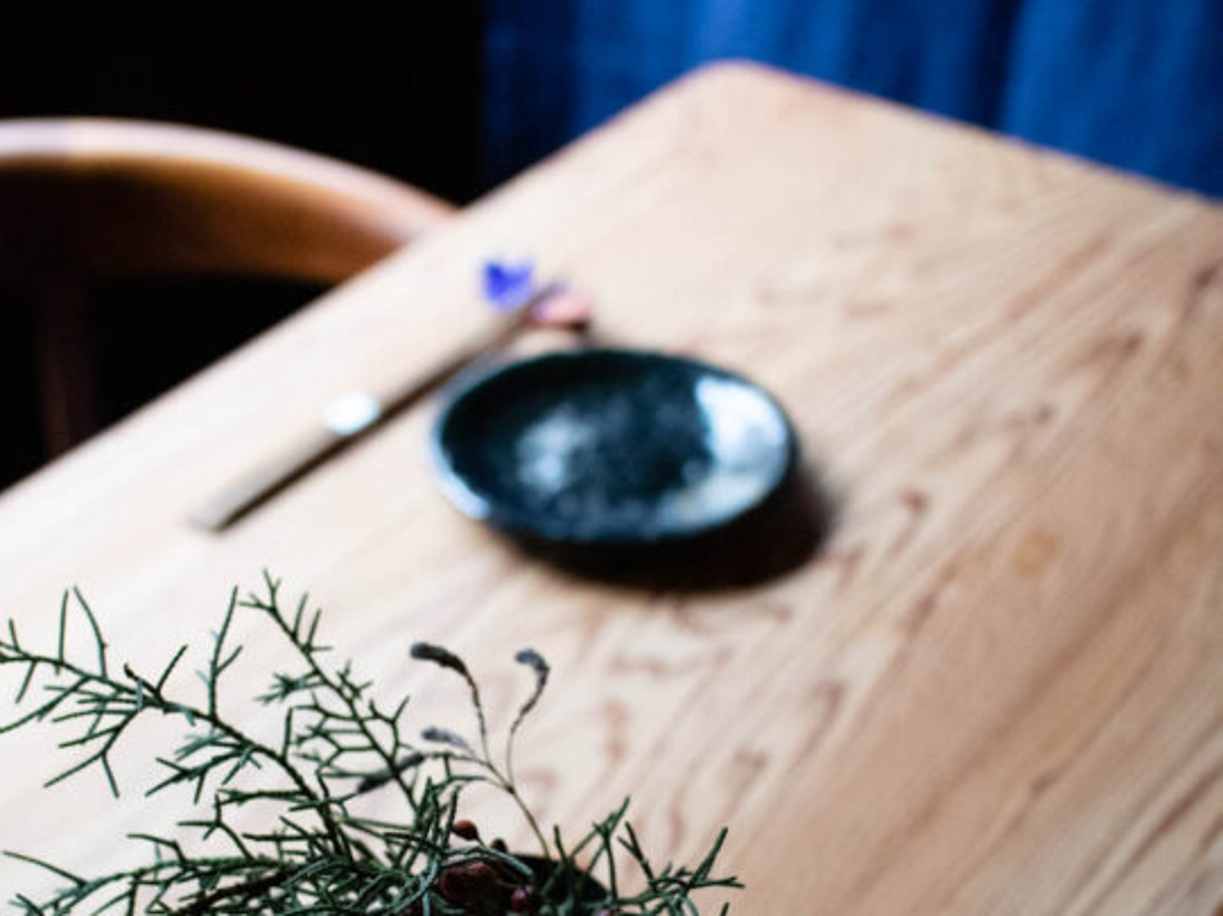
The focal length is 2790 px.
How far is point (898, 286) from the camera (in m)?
1.080
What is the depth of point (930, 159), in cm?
117.1
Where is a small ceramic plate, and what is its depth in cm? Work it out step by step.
Pixel: (613, 451)
Opposite edges: (432, 446), (794, 451)
Apparent size = √((794 − 432)² + (451 − 446)²) = 362 px
Physical size ≈ 12.7 cm
Distance from the camera = focal length × physical size / apparent size = 2790 × 12.7 / 362 = 97.9 cm
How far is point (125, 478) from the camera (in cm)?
94.9
